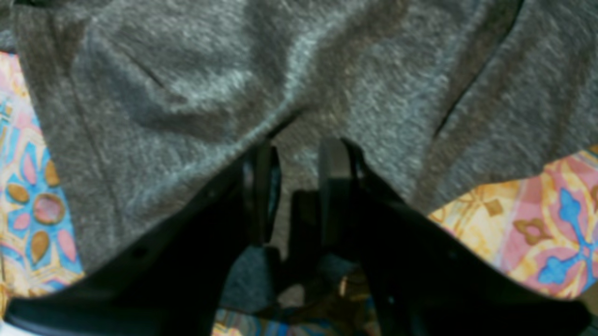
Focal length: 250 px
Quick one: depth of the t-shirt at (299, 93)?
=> 12.2 cm.
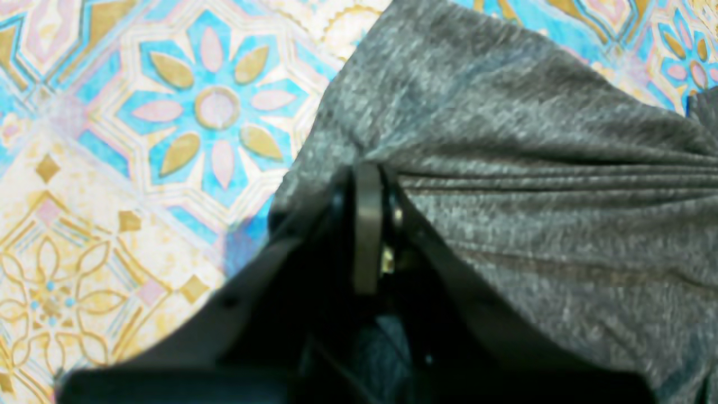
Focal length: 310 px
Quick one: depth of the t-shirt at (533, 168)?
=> 14.6 cm.
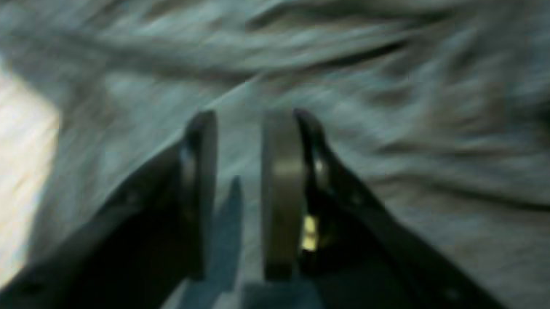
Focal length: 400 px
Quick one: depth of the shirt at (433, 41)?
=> 19.7 cm.
